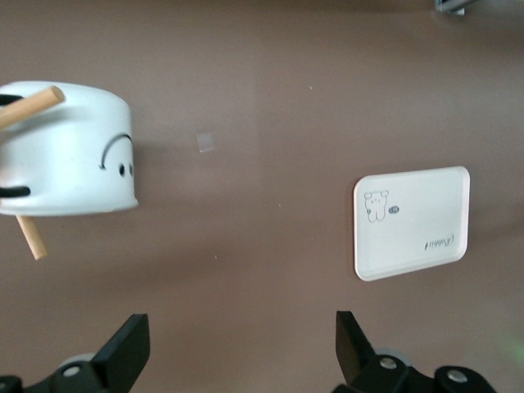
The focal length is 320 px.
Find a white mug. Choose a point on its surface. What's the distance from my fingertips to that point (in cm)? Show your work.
Where the fingertips would meet: pixel (244, 319), depth ≈ 16.4 cm
White mug: pixel (66, 159), depth ≈ 23.6 cm
Forward = object depth − fingertip depth = 23.6 − 16.4 = 7.2 cm
Right of the fingertips ≈ -13.8 cm
Down from the fingertips ≈ -9.3 cm
Straight-line distance = √(forward² + right² + down²) = √(7.2² + (-13.8)² + (-9.3)²) = 18.1 cm
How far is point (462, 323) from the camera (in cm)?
78.2
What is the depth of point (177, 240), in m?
0.535
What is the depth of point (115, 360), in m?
0.117
